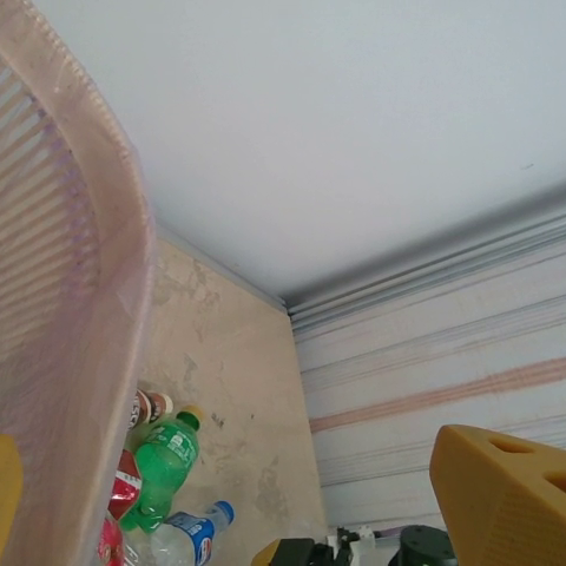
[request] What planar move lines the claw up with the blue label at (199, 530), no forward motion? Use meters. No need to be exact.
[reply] left by 0.02, down by 0.37
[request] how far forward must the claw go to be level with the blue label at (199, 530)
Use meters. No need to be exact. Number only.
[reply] 0.25
